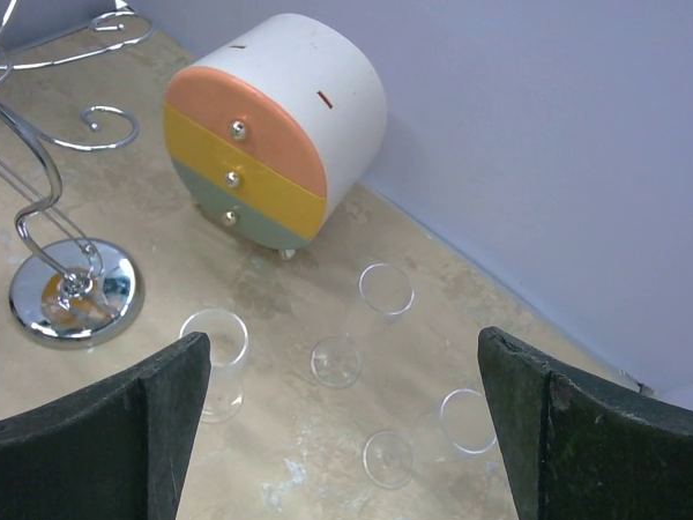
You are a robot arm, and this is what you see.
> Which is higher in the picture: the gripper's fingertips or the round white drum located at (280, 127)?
the round white drum located at (280, 127)
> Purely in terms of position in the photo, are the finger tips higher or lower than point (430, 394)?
higher
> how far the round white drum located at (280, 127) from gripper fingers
14.2 inches
